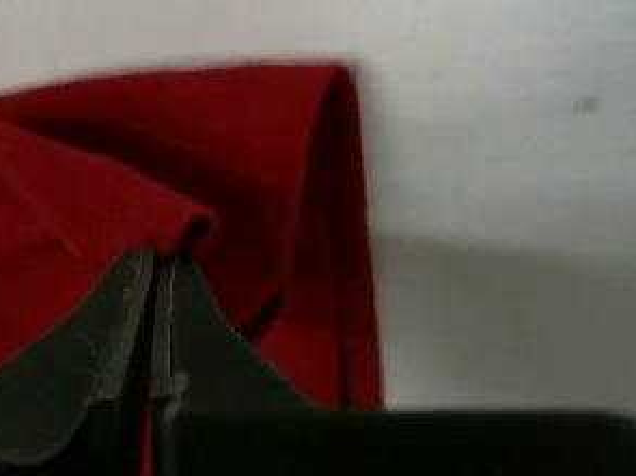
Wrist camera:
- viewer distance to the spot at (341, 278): 19.2 cm
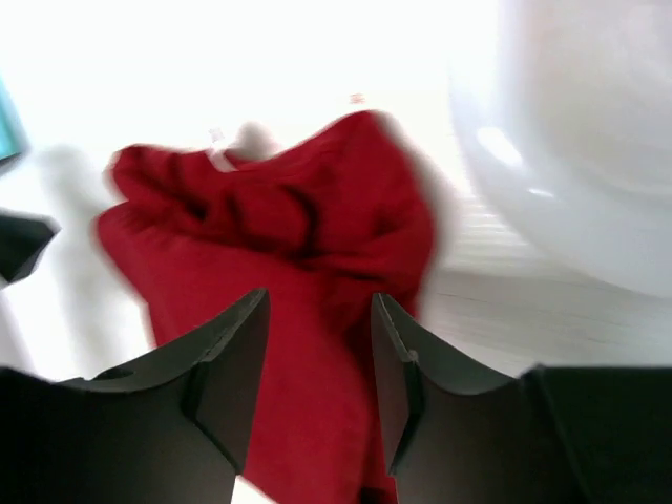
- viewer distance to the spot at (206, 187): 24.7 cm
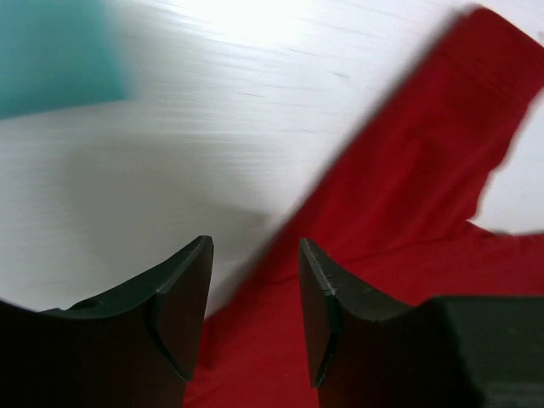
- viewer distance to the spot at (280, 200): 17.1 cm
